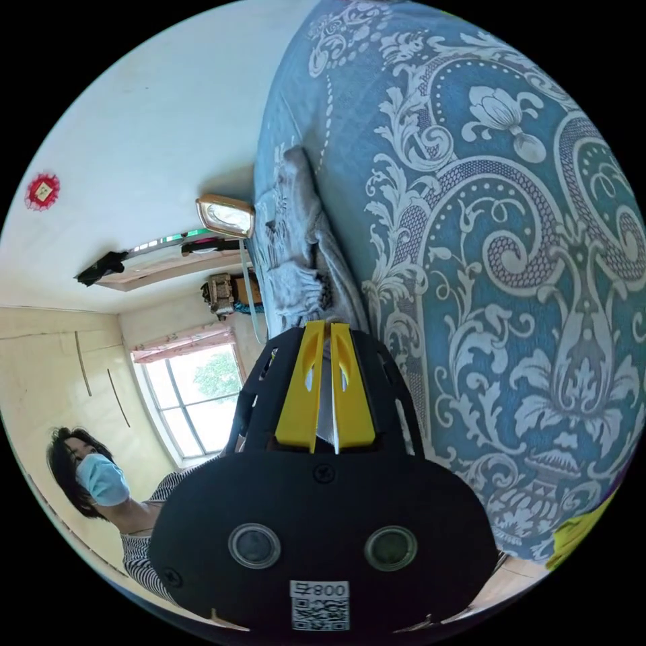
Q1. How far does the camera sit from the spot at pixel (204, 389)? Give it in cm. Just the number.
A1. 361

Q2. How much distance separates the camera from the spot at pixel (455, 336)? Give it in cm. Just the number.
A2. 13

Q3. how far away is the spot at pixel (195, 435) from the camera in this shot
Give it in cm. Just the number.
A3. 351

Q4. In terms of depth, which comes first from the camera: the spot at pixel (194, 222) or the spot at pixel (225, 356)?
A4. spot at pixel (194, 222)

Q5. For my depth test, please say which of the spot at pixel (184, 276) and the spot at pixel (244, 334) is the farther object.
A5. spot at pixel (244, 334)

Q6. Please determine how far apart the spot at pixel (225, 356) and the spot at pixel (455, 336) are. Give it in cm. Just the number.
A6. 431

